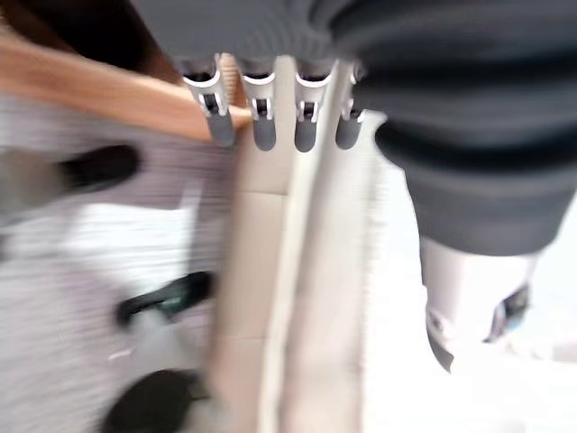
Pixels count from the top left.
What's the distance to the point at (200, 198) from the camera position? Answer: 620 mm.
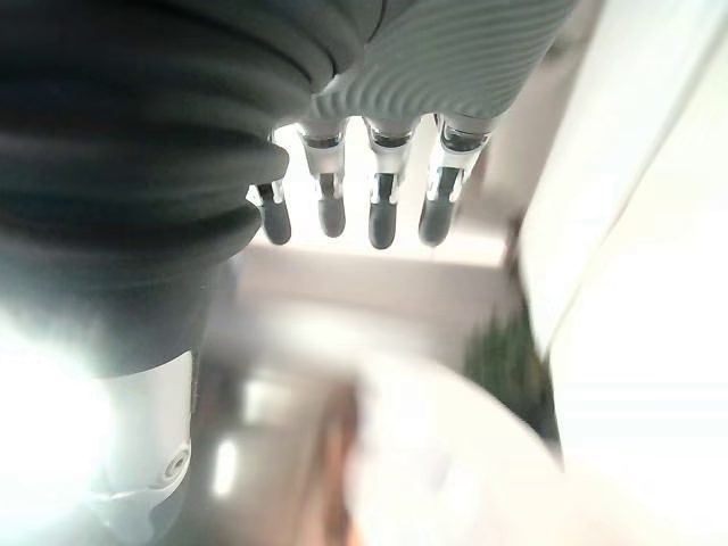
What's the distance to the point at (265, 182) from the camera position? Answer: 71 mm.
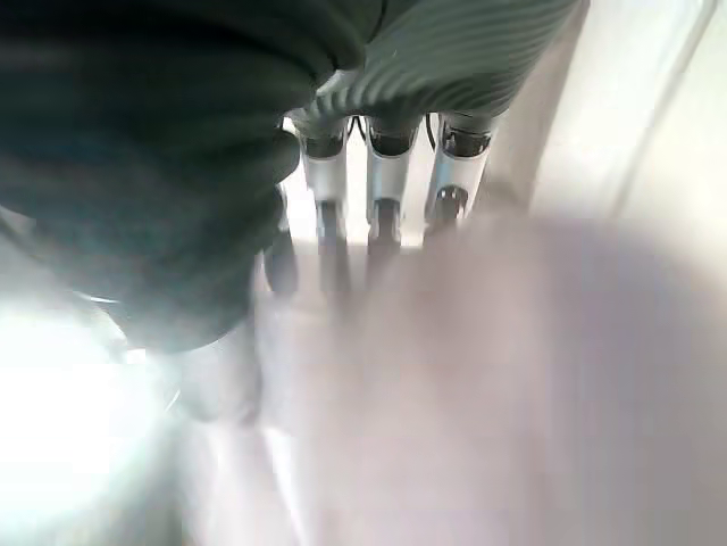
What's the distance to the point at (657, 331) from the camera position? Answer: 121 mm.
